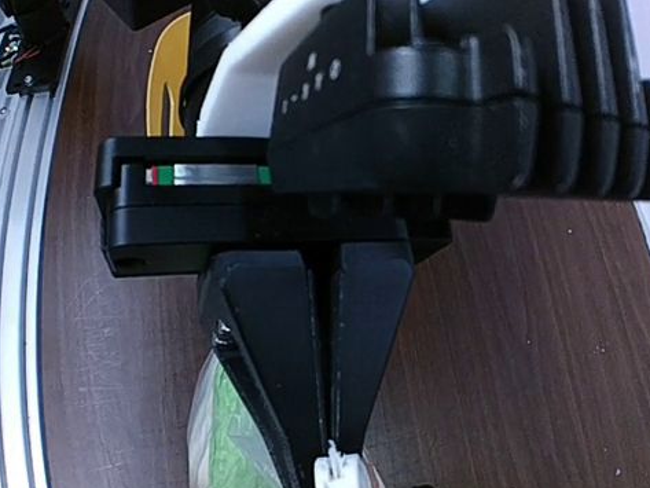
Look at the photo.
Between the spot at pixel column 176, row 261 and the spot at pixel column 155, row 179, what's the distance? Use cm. 1.9 centimetres
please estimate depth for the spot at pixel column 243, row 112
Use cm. 9.9 centimetres
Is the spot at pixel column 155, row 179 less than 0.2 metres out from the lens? yes
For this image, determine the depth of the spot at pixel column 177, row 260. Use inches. 4.0 inches
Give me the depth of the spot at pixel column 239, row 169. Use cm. 10.4 centimetres
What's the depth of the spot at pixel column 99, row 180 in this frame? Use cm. 9.6 centimetres
